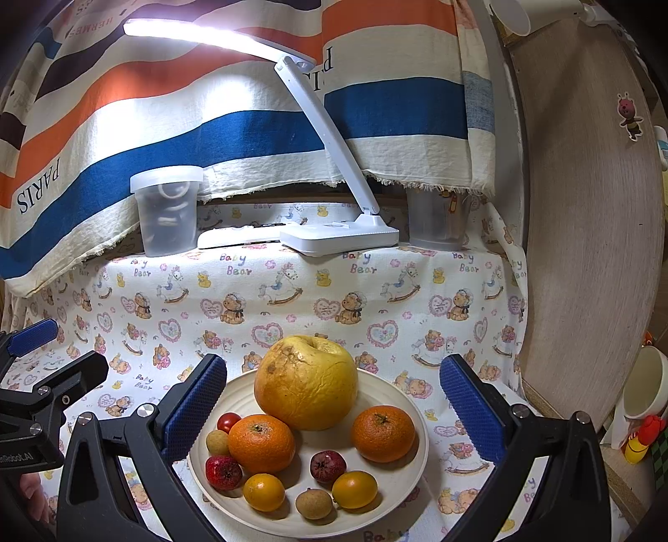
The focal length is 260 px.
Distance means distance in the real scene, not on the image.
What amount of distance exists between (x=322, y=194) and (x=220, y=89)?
228 millimetres

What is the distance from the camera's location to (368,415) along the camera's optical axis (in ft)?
0.59

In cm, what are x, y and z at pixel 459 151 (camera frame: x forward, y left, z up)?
(20.3, -12.2, 12.6)

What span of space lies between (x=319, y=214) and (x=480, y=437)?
0.34 metres

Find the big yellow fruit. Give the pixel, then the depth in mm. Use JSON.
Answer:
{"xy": [306, 382], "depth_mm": 175}

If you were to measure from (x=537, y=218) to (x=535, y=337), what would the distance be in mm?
151

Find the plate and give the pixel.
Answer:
(411, 411)

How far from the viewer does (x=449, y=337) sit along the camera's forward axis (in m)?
0.27

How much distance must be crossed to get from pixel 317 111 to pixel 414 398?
34.1 centimetres

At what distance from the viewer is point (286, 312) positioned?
277mm

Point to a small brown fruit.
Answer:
(314,503)

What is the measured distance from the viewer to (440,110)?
7.52 inches

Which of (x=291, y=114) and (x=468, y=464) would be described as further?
(x=291, y=114)

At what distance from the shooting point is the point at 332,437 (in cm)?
19.2

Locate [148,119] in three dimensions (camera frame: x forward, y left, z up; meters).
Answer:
(0.240, 0.268, 0.234)

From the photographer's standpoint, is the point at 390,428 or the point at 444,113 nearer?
the point at 390,428

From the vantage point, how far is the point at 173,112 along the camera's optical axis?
26.1 cm

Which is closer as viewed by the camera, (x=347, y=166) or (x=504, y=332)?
(x=347, y=166)

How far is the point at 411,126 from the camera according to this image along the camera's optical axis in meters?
0.21

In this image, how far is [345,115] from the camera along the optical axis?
0.24 meters
